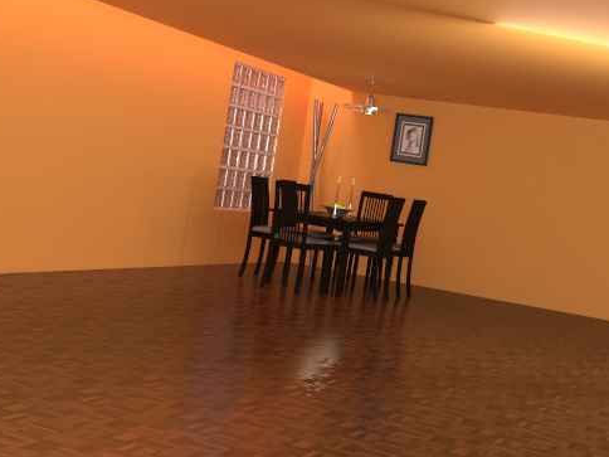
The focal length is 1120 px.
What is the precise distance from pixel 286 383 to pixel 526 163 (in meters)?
5.82

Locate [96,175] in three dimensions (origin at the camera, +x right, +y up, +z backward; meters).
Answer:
(-1.43, 0.36, -7.64)

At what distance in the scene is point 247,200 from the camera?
9929 millimetres

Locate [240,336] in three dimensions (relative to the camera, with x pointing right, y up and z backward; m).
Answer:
(-0.33, -0.56, -5.76)

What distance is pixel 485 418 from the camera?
4565mm

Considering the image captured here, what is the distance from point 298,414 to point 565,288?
6.18m

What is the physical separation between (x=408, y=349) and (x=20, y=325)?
216 cm

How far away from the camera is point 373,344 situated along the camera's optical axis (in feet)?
20.3

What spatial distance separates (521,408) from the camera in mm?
4906

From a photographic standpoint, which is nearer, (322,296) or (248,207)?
(322,296)

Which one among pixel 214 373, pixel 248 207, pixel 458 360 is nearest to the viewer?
pixel 214 373

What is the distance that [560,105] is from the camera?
350 inches

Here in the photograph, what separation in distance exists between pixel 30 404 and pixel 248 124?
623 cm

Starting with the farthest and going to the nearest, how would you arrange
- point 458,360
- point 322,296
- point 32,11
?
point 322,296, point 32,11, point 458,360

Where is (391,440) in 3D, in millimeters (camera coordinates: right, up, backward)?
(307, -741, -3939)

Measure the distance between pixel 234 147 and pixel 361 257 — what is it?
1821 mm

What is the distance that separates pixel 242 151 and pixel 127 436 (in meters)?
6.35

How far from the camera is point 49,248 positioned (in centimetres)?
728

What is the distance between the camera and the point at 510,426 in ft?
14.7

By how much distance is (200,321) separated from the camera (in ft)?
19.9

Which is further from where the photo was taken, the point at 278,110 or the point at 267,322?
the point at 278,110

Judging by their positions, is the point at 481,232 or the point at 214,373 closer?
the point at 214,373

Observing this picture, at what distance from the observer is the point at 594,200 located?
9.76 meters
